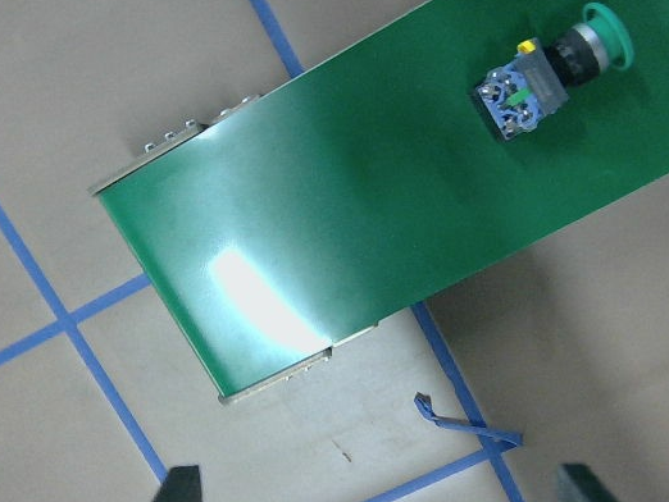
So which is further, the surface at (27, 269) or the surface at (277, 355)?
The surface at (27, 269) sits farther back.
What's the range from the camera to the surface at (453, 491)?
About 46.0 cm from the camera.
So how far away from us is the surface at (537, 409) in this picture?
It's 44.3 cm away.
